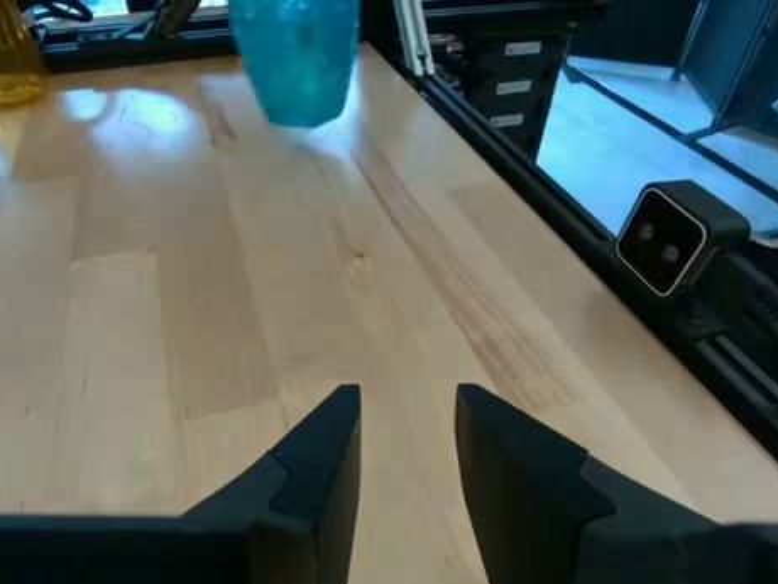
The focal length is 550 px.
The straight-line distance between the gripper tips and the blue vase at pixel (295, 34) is 31 centimeters.
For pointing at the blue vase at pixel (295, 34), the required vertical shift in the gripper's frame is up.
